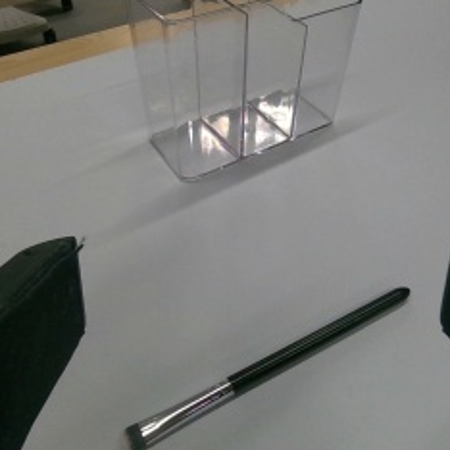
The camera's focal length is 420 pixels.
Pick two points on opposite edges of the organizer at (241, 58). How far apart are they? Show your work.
True size ~ 13.1 cm
Edge pixels: (143, 89), (339, 89)
Size in pixels = 339 - 143 = 196 px
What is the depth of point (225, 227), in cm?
24.0
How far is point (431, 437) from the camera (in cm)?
16.5
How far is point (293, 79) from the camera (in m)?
0.253
